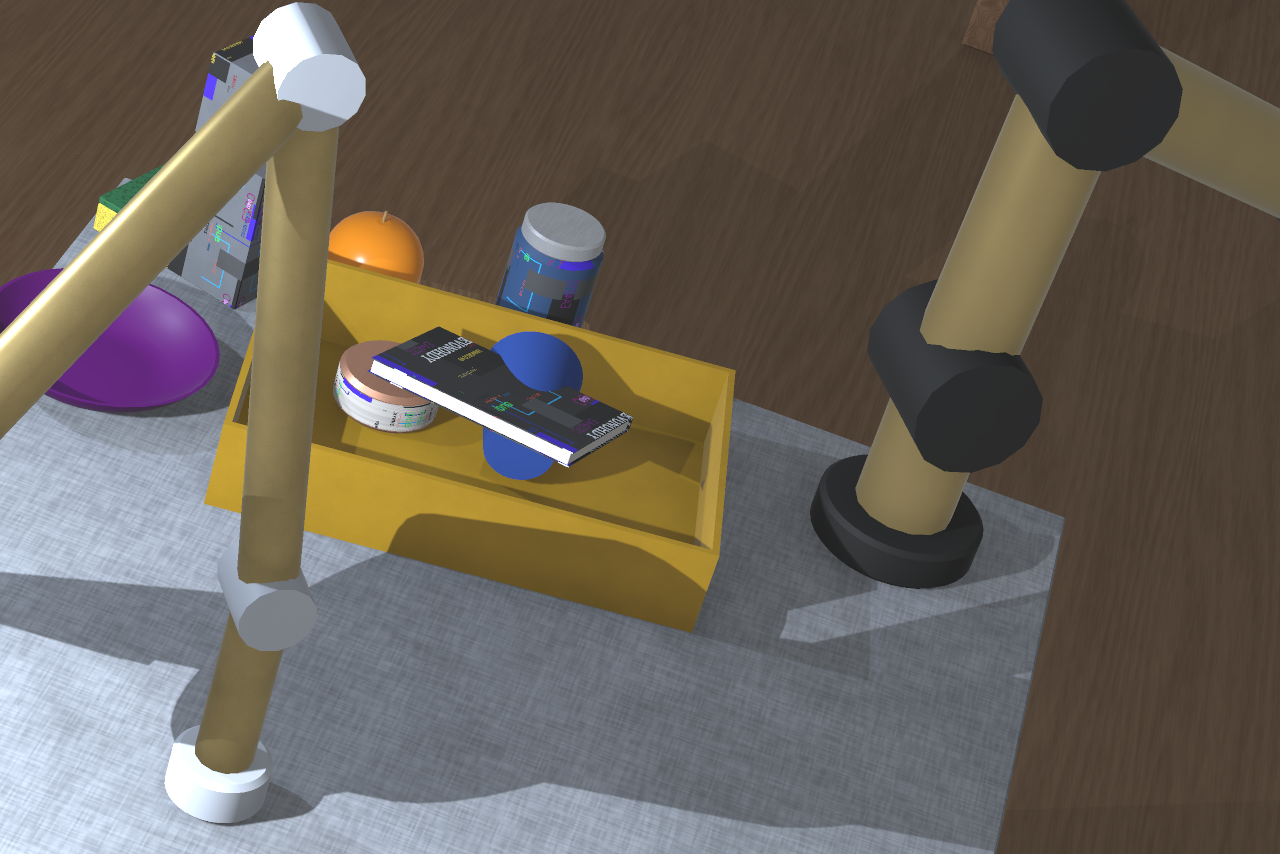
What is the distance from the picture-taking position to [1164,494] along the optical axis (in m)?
4.181

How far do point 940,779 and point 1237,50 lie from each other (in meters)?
3.136

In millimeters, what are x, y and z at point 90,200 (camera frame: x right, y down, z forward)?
(-678, -280, 4059)

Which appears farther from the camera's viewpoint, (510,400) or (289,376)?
(510,400)

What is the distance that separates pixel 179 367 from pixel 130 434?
9.1 centimetres

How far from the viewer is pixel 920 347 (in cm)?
254.3

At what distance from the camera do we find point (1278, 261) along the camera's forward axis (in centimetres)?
478.5

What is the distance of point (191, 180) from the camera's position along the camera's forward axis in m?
1.827

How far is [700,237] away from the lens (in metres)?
4.390

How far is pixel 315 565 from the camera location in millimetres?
2435

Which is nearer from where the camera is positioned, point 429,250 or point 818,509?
point 818,509

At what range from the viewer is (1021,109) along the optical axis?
2434mm

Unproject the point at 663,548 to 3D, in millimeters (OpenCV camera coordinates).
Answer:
(18, 91, 2452)

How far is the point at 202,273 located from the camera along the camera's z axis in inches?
105.61

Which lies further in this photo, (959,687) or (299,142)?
(959,687)

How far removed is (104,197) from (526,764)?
0.679 metres

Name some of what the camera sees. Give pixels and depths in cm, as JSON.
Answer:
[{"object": "book", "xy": [500, 396], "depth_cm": 252.8}]

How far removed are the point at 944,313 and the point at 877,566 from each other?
21.8 cm
